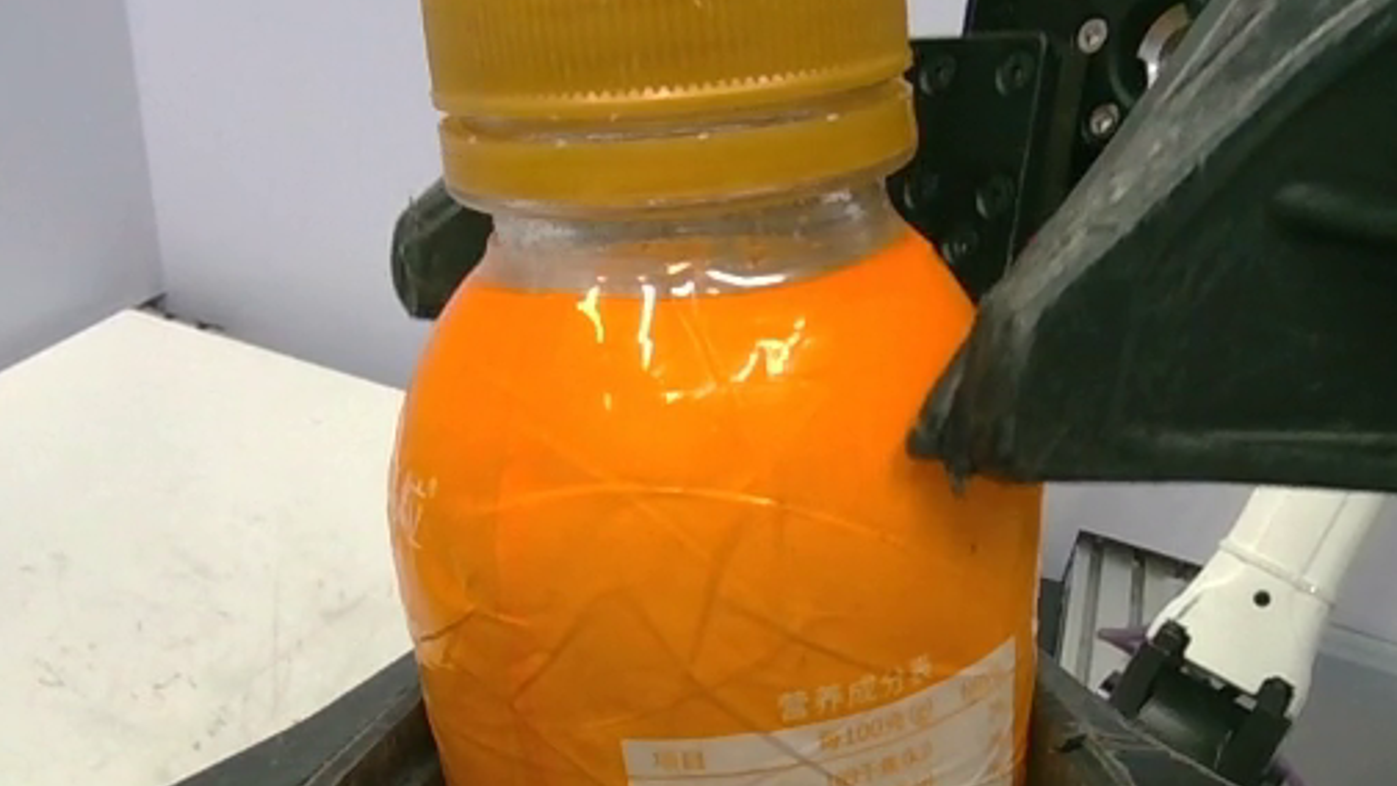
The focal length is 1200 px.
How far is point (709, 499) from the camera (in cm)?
8.9
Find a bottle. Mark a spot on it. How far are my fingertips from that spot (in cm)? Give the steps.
Where the fingertips would meet: pixel (746, 661), depth ≈ 14.9 cm
Bottle: pixel (717, 593), depth ≈ 9.0 cm
Ahead = object depth - fingertip depth = 9.0 - 14.9 = -5.9 cm
Right of the fingertips ≈ 0.0 cm
Down from the fingertips ≈ -1.2 cm
Straight-line distance = √(ahead² + right² + down²) = √((-5.9)² + 0.0² + (-1.2)²) = 6.0 cm
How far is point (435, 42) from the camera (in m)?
0.090
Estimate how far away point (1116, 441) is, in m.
0.095
